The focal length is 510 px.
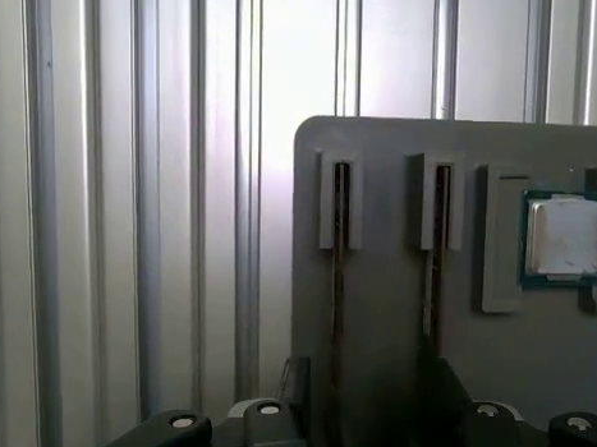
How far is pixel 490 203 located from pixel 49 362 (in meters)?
0.186

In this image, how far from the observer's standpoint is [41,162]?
0.203m

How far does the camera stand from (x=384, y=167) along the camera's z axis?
194mm

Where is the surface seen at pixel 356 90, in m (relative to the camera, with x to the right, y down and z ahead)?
(0.023, -0.053, 0.201)

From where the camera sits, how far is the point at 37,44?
201 mm

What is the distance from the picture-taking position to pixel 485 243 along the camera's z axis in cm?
19.0

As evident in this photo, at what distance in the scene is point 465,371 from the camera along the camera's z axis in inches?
7.85

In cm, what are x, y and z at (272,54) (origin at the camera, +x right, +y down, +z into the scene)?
(-1.0, -6.6, 20.1)

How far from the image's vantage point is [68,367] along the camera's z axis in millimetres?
208

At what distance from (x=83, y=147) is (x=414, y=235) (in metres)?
0.134

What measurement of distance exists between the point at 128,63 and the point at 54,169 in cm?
5.0

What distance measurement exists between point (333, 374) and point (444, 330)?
0.048 metres

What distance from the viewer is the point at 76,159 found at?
20.3 cm

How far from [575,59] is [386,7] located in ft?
0.267

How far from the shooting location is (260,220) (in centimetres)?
20.4

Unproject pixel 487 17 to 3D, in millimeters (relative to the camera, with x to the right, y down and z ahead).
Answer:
(76, -83, 201)

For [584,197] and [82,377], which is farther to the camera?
[82,377]

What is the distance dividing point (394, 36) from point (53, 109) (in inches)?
5.37

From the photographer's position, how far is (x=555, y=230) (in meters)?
0.187
